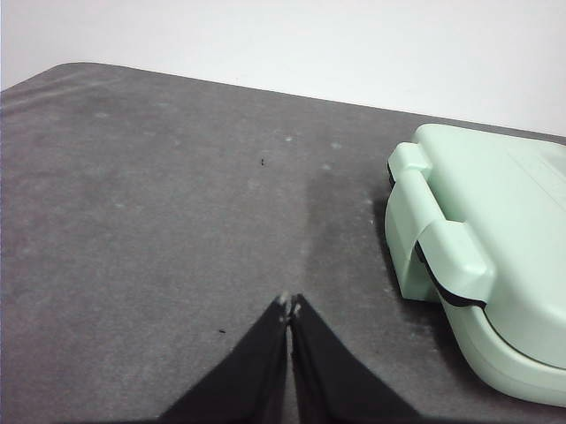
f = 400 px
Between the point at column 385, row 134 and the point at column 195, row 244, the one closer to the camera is the point at column 195, row 244.
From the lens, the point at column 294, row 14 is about 64cm away.
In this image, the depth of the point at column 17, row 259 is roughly 28cm.
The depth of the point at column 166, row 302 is 26cm.
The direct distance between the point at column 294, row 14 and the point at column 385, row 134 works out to 25cm.
